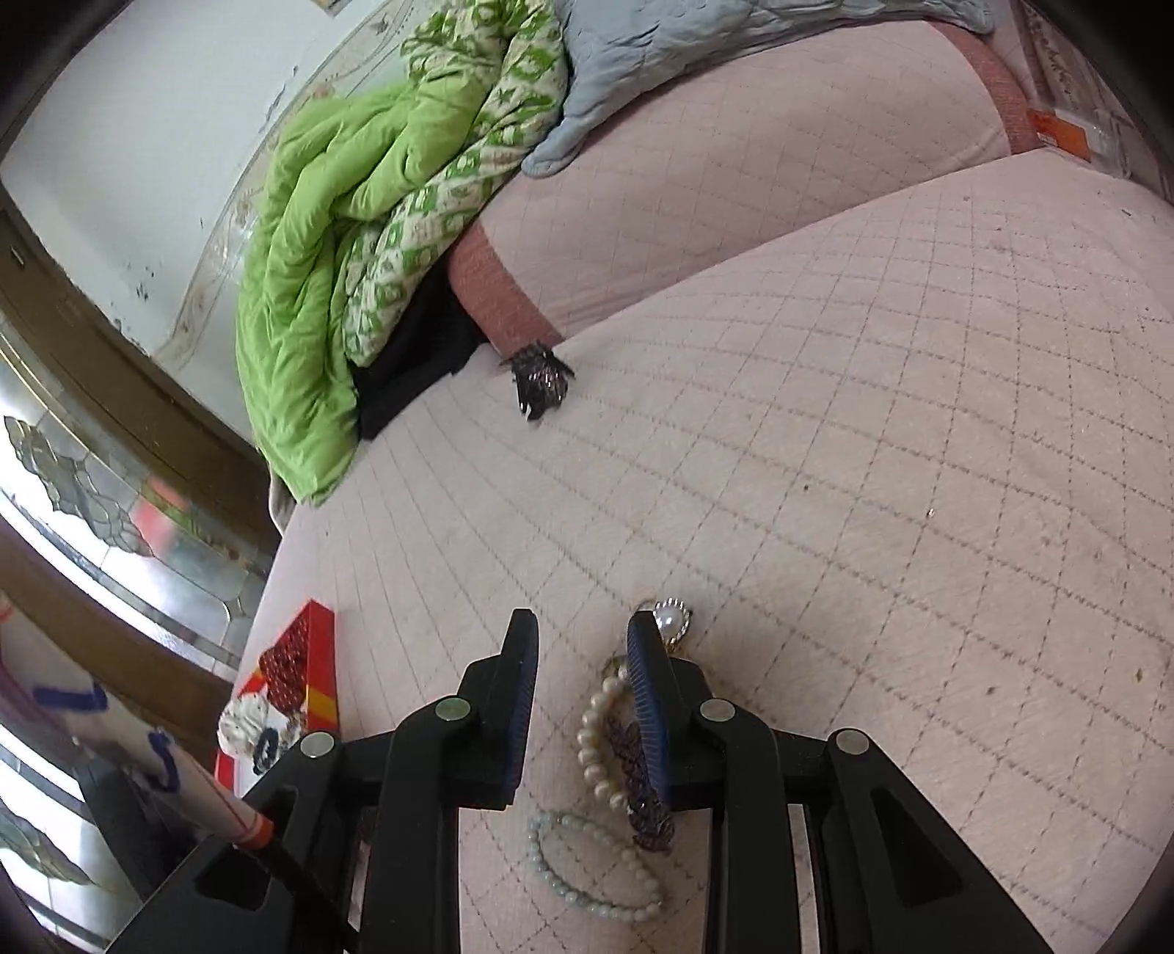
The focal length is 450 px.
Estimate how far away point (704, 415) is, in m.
0.26
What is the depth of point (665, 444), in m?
0.27
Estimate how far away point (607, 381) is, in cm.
35.2
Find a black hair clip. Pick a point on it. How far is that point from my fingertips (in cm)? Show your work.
Where the fingertips would meet: pixel (583, 631), depth ≈ 12.9 cm
Black hair clip: pixel (540, 376), depth ≈ 36.5 cm
Forward = object depth - fingertip depth = 36.5 - 12.9 = 23.6 cm
Right of the fingertips ≈ -3.4 cm
Down from the fingertips ≈ -14.5 cm
Straight-line distance = sqrt(forward^2 + right^2 + down^2) = sqrt(23.6^2 + (-3.4)^2 + (-14.5)^2) = 27.9 cm
